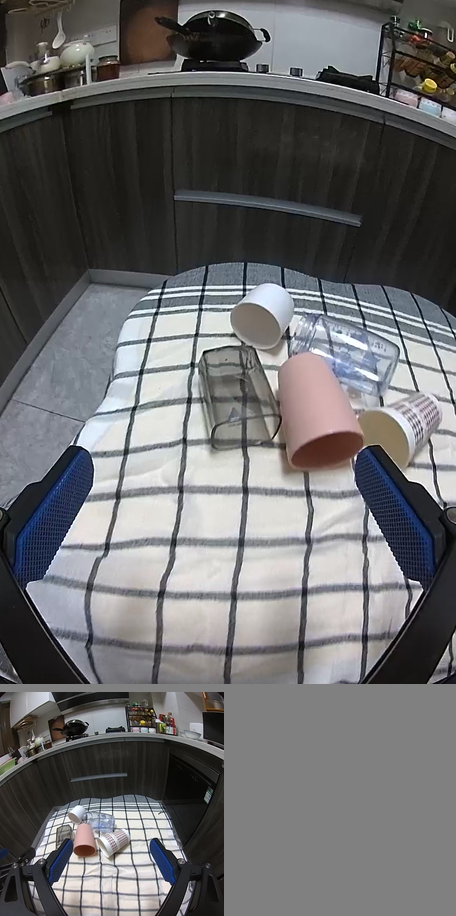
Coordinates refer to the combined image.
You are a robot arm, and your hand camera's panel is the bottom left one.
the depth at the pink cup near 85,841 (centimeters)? 29.8 centimeters
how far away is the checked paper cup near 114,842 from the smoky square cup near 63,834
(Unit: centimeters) 23.3 centimeters
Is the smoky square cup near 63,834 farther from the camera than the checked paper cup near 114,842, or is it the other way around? The smoky square cup
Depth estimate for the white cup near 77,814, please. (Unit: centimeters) 41.8 centimeters
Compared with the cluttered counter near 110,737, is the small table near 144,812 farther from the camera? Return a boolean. False
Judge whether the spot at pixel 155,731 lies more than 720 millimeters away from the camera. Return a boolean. True
